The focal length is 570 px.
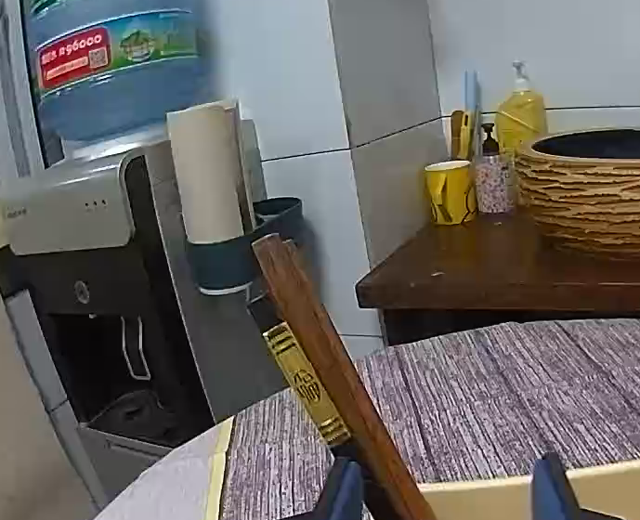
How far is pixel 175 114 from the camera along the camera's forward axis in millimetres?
658

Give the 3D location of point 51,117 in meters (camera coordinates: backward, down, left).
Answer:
(-0.755, -0.212, 0.401)

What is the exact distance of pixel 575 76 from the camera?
38.13 inches

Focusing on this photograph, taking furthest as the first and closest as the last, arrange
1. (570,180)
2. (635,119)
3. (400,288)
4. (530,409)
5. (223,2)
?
(635,119) → (223,2) → (400,288) → (570,180) → (530,409)

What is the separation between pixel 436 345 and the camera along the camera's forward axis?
0.558 meters

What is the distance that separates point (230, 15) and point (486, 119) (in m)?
0.535

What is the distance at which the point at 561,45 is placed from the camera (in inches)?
37.94

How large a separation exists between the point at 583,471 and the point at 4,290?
914 millimetres

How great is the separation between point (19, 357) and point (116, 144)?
39.2 centimetres

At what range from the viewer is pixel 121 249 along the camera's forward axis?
0.692 m

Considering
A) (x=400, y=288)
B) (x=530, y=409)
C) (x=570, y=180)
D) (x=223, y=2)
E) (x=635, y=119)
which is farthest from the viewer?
(x=635, y=119)

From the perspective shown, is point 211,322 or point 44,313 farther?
point 44,313

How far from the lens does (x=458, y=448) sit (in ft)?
1.299

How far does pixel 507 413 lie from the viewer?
0.423m

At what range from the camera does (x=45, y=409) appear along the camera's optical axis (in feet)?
2.882

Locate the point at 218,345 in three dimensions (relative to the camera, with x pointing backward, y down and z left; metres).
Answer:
(-0.793, 0.117, 0.145)

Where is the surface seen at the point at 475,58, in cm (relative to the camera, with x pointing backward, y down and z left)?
(-105.6, -40.6, -29.0)

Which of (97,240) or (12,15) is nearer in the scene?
(97,240)

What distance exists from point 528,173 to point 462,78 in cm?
42.3

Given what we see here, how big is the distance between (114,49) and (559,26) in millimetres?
779

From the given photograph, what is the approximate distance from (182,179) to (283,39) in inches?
10.93

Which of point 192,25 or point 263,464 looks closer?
point 263,464

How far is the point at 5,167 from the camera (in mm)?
864
